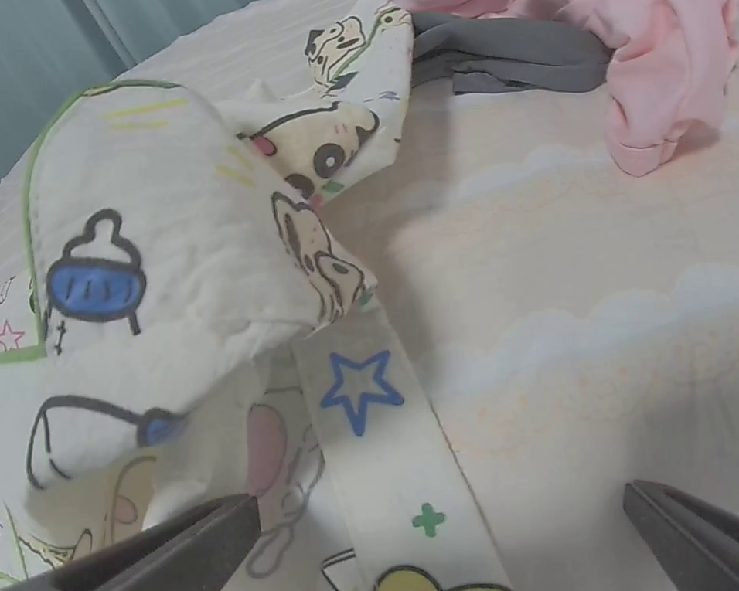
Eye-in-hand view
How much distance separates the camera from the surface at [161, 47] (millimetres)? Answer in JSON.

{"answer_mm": 1176}

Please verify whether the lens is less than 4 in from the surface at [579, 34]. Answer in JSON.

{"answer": false}

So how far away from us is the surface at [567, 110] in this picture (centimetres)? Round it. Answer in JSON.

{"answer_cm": 16}

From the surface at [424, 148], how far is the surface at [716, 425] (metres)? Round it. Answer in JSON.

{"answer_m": 0.16}

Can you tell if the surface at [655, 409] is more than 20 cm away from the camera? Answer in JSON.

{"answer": false}

